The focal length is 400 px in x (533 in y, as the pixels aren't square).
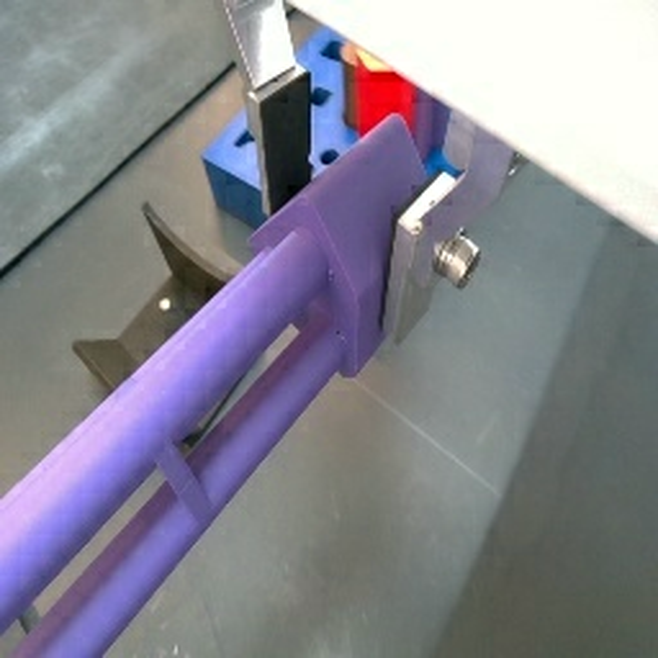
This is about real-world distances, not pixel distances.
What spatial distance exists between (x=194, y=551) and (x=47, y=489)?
9.00 inches

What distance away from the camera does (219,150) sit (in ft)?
1.338

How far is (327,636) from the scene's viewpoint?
0.843 feet

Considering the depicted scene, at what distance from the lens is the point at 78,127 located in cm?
46.9

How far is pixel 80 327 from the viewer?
391mm

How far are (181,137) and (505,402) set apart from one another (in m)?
0.440

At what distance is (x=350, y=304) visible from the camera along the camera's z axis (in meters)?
0.115

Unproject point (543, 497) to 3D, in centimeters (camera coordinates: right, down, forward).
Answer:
(14.0, 8.0, 25.1)

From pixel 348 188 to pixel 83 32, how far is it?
52.7cm

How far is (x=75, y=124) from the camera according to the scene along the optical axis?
1.536 ft

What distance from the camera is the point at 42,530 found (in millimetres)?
82

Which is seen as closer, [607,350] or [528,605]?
[528,605]

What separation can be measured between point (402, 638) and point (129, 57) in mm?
557

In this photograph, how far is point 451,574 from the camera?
26.5 centimetres

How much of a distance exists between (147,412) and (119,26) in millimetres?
547

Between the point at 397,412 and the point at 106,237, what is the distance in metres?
0.347

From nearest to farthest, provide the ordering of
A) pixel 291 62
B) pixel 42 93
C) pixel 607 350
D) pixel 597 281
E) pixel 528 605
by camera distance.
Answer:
1. pixel 291 62
2. pixel 528 605
3. pixel 607 350
4. pixel 597 281
5. pixel 42 93

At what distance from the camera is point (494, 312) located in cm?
34.9

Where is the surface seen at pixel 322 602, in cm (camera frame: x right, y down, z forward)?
(0.1, 13.7, 26.6)

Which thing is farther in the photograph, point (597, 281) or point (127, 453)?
point (597, 281)

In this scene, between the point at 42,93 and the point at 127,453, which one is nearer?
the point at 127,453

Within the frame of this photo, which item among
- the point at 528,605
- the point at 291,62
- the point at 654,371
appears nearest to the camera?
the point at 291,62

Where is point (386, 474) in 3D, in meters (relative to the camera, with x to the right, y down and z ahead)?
(0.049, 0.081, 0.298)
